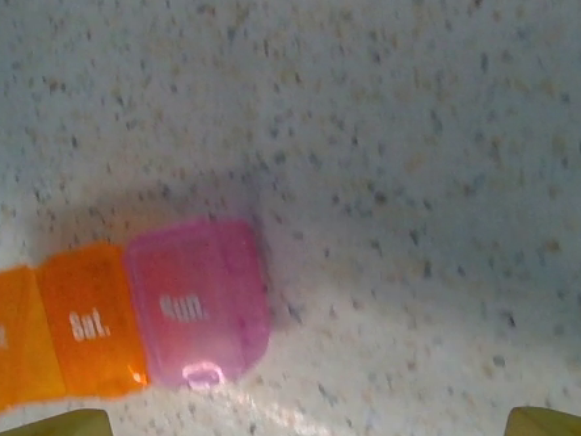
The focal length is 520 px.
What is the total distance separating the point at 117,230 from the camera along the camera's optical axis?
0.16m

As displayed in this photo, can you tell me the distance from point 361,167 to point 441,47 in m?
0.03

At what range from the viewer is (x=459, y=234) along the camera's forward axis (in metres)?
0.12

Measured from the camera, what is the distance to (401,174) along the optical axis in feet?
0.41

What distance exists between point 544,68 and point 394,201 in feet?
0.15

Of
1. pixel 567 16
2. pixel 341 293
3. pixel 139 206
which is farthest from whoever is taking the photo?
pixel 139 206

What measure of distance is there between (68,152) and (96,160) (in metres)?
0.01

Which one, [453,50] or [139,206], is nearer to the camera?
[453,50]

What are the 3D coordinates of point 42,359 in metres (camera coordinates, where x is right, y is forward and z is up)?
(-0.067, 0.137, -0.038)

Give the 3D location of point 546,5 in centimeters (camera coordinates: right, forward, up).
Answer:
(5.6, 11.3, 4.7)

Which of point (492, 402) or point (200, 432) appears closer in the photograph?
point (492, 402)

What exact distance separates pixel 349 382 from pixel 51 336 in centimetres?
8.1

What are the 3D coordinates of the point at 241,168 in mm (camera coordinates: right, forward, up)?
(-13, 142, 13)

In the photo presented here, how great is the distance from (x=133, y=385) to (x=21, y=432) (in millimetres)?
55

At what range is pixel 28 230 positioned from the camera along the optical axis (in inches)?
6.73

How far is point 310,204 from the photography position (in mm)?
135

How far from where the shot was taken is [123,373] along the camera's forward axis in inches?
5.23

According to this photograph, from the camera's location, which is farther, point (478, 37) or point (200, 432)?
point (200, 432)

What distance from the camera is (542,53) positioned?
0.375 feet

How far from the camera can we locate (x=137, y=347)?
13.0 centimetres

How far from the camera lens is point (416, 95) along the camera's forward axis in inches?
4.90

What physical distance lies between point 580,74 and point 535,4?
0.060 ft

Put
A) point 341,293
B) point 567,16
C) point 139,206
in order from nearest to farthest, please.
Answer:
point 567,16
point 341,293
point 139,206
